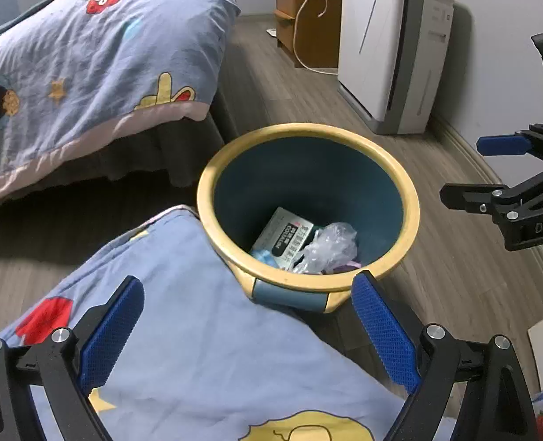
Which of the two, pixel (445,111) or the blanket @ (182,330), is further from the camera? pixel (445,111)
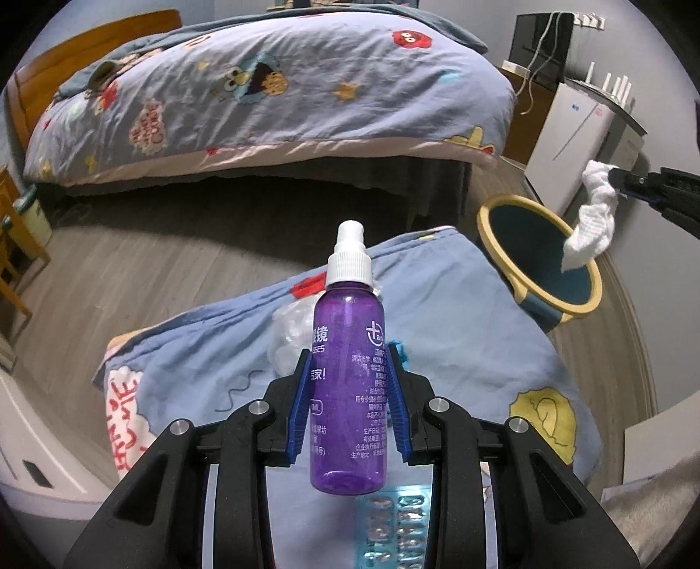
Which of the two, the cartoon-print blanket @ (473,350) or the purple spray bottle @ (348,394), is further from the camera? cartoon-print blanket
